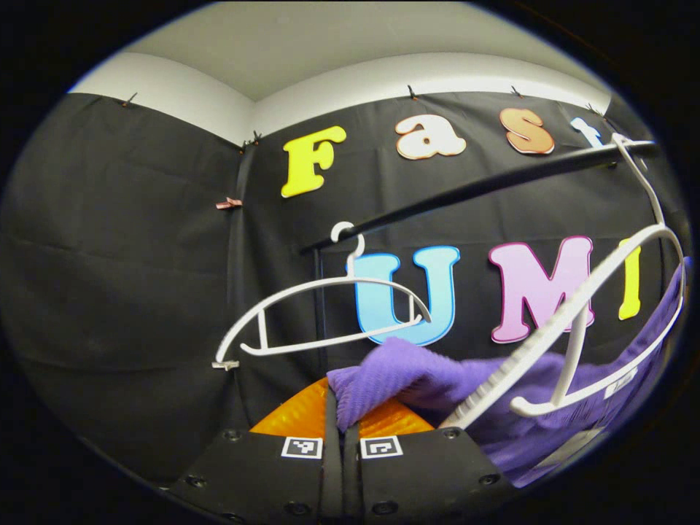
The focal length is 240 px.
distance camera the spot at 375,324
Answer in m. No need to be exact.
0.65
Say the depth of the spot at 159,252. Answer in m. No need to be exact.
0.57
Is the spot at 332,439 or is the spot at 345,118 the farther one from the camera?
spot at 345,118
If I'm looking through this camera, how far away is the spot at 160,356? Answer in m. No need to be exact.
0.48
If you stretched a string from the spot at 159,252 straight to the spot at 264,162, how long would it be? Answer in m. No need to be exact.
0.64
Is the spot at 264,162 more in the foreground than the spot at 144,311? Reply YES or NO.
NO
